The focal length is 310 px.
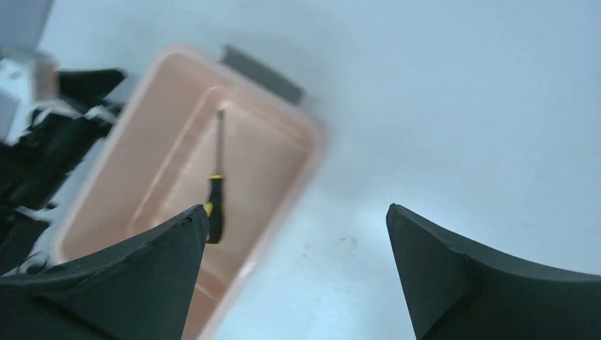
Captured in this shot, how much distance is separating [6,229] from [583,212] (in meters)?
0.673

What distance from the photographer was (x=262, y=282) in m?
0.452

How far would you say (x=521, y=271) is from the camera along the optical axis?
68mm

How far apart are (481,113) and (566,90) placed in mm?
108

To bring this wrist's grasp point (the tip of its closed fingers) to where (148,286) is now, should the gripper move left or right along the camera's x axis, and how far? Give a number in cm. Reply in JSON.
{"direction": "left", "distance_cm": 4.4}

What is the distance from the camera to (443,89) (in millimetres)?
419

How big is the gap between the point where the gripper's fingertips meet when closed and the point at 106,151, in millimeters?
284

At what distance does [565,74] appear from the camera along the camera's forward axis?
398 millimetres

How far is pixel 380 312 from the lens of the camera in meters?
0.428

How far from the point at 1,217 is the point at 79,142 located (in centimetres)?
10.3

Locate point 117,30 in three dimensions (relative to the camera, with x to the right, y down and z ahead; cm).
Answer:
(-29.9, -23.1, 49.4)

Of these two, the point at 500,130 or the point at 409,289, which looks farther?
the point at 500,130

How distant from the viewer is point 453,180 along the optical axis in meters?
0.416

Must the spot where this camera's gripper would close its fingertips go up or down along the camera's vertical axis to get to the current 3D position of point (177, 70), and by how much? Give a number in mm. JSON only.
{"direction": "up", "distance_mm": 137}

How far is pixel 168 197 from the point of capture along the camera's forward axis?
1.535ft

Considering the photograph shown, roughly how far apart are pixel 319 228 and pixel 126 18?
0.457 m

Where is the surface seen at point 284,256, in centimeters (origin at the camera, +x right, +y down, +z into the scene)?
(-2.4, 12.3, 44.8)

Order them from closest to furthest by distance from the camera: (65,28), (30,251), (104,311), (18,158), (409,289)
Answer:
(104,311) < (409,289) < (18,158) < (30,251) < (65,28)

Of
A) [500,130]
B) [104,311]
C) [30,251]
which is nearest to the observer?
[104,311]

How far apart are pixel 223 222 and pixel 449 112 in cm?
35.8

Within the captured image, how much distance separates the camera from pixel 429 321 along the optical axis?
0.102 meters

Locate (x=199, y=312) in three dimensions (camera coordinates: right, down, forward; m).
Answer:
(-0.131, 0.180, 0.392)

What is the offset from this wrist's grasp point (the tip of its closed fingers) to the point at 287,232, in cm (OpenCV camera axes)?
(-1.9, 7.0, 29.9)

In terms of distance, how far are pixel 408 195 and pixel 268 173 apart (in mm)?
201

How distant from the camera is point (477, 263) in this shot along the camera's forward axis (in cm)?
7.6

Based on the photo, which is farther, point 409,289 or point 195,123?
point 195,123

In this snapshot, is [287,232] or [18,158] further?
[287,232]
